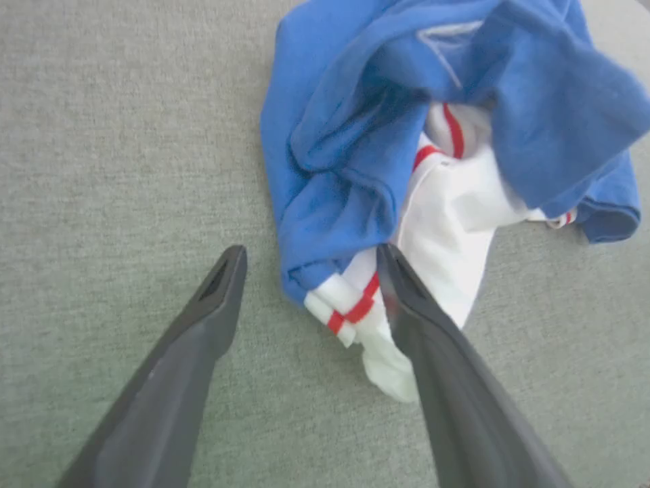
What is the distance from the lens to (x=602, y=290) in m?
0.197

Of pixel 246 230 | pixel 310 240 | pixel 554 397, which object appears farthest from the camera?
pixel 554 397

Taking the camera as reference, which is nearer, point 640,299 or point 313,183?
point 313,183

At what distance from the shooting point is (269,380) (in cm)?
12.1

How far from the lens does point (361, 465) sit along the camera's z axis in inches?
5.03

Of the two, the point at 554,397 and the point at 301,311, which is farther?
the point at 554,397

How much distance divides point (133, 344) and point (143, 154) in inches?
2.77

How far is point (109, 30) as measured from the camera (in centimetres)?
13.1

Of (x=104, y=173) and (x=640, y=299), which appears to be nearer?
(x=104, y=173)

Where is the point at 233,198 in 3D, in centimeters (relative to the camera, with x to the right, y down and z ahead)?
(-3.7, -1.8, 13.0)

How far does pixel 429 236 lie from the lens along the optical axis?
115 mm

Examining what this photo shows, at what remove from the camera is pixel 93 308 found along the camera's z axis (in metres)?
0.104

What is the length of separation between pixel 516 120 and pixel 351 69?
5.8 centimetres

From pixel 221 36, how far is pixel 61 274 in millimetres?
125

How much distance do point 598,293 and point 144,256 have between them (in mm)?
236

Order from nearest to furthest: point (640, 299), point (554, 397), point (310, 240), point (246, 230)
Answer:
point (310, 240) → point (246, 230) → point (554, 397) → point (640, 299)

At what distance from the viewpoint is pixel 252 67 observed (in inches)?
5.92

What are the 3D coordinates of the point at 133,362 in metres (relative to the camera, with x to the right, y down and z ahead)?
(-0.063, 0.040, 0.105)

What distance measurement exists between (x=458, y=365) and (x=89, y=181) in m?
0.129

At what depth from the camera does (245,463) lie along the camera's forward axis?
0.113 metres

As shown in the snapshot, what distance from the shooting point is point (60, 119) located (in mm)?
114

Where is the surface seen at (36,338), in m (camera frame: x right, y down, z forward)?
(-0.091, 0.030, 0.097)

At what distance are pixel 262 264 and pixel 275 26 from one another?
0.124 m
